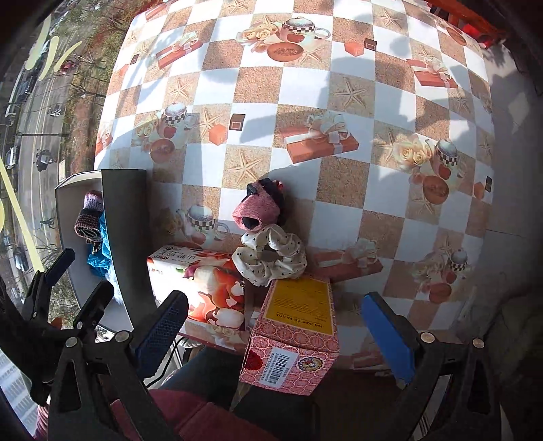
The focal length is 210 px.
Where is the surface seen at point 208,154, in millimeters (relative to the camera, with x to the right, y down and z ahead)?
(-94, -112, 277)

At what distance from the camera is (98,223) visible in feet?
0.750

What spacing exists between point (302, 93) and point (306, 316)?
0.274 meters

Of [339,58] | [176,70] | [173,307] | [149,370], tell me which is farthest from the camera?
[176,70]

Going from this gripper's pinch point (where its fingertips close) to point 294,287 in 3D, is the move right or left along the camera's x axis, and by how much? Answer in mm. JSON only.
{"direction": "right", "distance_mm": 24}

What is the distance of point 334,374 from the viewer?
332 mm

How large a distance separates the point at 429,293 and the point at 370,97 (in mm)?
321

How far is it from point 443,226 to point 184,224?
0.406 metres

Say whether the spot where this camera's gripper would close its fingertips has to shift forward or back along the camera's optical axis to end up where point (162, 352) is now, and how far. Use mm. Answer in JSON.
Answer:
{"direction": "back", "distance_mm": 54}

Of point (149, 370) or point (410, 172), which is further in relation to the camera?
point (410, 172)

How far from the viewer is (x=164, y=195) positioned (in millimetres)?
303

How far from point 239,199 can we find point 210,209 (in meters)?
0.048

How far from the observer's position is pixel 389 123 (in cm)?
22.7

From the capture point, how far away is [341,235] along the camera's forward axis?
0.275 metres

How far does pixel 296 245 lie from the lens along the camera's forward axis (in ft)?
0.872

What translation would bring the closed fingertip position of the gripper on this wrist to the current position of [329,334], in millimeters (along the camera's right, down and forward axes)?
(49, 57, 41)

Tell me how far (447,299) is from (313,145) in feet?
1.152

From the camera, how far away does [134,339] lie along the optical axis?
0.063m

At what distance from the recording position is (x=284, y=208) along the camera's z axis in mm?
279

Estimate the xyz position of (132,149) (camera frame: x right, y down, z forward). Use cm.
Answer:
(-25.4, -14.9, 29.3)

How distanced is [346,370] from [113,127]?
26.32 inches

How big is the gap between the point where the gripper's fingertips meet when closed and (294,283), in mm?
129

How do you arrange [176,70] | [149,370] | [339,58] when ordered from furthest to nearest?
[176,70]
[339,58]
[149,370]

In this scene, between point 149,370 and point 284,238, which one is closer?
point 149,370

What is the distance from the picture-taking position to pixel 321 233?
279 millimetres

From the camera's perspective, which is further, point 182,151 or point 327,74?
point 182,151

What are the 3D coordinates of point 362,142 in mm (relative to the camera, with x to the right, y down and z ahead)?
(118, -118, 242)
